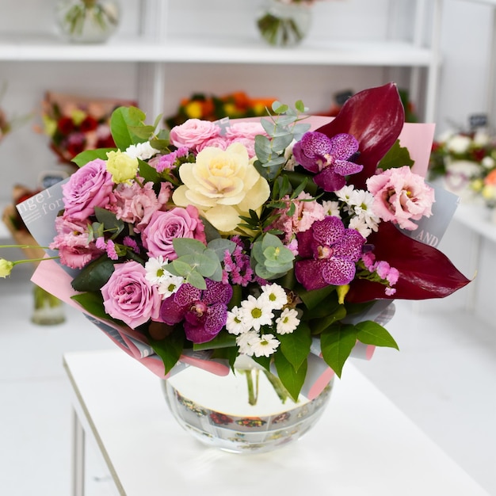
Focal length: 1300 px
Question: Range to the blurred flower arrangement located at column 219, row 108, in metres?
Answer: I'd say 3.054 m.

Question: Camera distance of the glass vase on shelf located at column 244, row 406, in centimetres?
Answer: Approximately 135.7 cm.

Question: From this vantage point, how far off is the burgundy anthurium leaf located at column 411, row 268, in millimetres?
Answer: Maybe 1282 mm.

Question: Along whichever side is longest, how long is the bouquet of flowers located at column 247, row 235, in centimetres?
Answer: About 42.4 cm, I think.

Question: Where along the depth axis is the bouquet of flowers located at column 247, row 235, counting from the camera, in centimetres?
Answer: About 127.6 cm from the camera.

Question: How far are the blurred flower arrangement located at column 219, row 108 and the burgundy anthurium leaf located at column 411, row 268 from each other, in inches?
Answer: Somewhere around 71.6 in.

